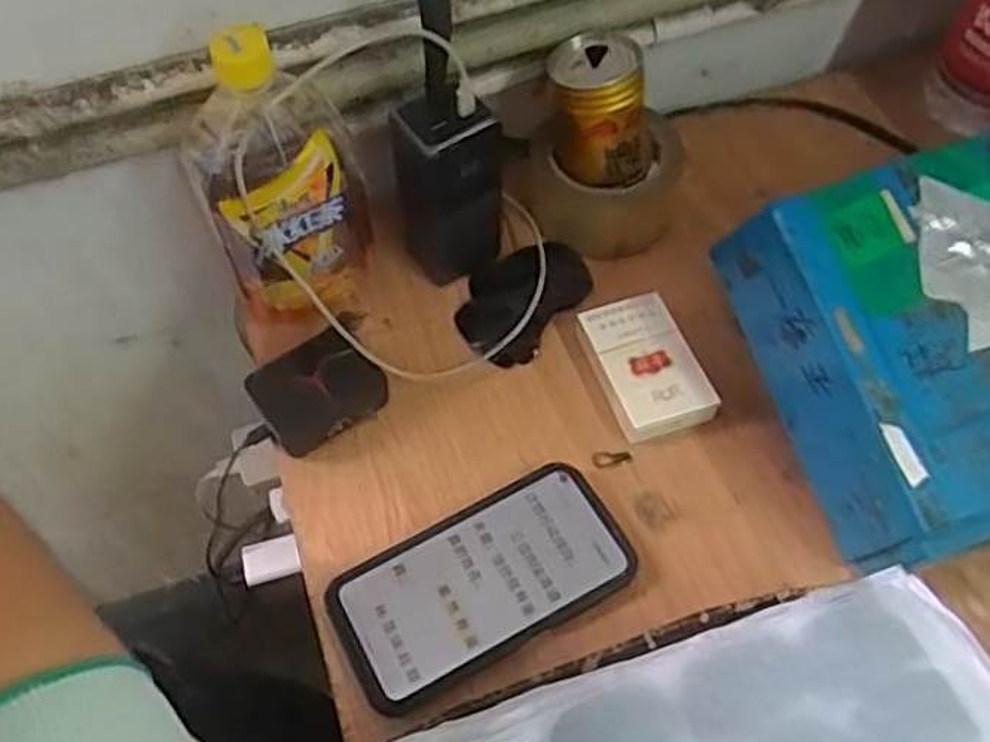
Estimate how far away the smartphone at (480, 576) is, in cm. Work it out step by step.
Edge pixels: (348, 660), (606, 508)
True size across the line of sight ~ 16.7 cm
Size in pixels = sqrt((606 - 348)**2 + (660 - 508)**2) = 299 px
Focal length ~ 860 px
Distance = focal length * true size / size in pixels = 860 * 16.7 / 299 = 48.0 cm
